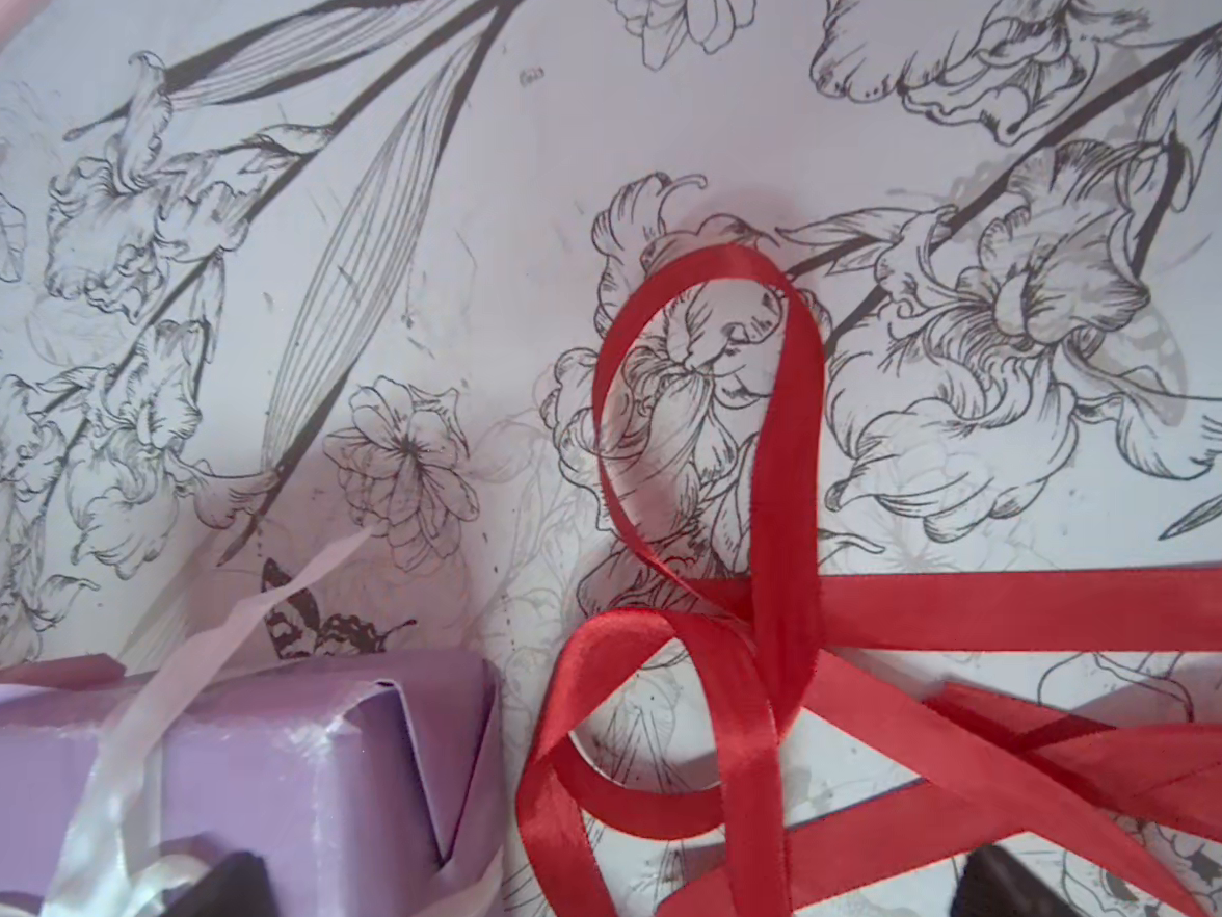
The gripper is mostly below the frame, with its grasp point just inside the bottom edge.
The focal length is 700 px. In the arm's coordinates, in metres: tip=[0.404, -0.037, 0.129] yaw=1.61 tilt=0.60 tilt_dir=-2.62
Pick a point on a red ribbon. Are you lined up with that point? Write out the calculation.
Red ribbon: at (773, 640)
Where the gripper would land if it went straight down: (720, 721)
Gap right in the picture ≈ 0.013 m
Gap up in the picture ≈ 0.019 m
Picture right, in the arm's axes = (cos(yaw), sin(yaw)) = (cos(1.61), sin(1.61)) = (-0.039, 0.999)
Picture up, in the arm's axes = (-sin(yaw), cos(yaw)) = (-0.999, -0.039)
Move = gap right · picture right + gap up · picture up = 0.013 · (-0.039, 0.999) + 0.019 · (-0.999, -0.039) = (-0.019, 0.012) m
New position = tip + move = (0.404, -0.037) + (-0.019, 0.012) = (0.385, -0.025) m
Distance to move = √((-0.019)² + 0.012²) = 0.022 m
Lined up (within 0.02 m)? 0.022 ≥ 0.02, so no
